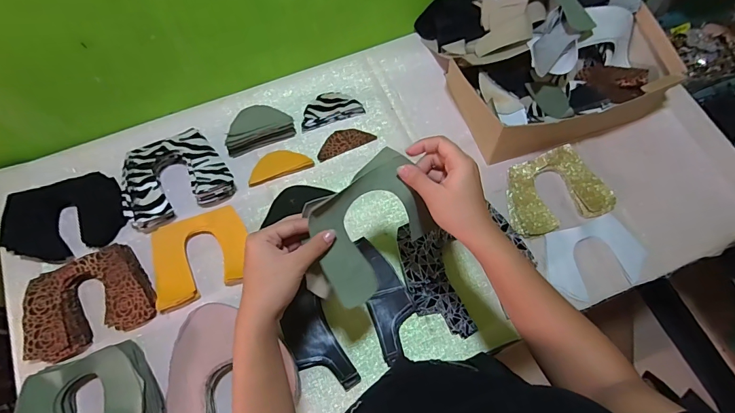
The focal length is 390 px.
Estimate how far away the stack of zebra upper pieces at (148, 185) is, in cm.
62.9
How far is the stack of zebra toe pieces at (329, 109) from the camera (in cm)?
69.9
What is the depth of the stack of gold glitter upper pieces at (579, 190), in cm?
64.6
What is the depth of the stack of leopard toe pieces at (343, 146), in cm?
69.1
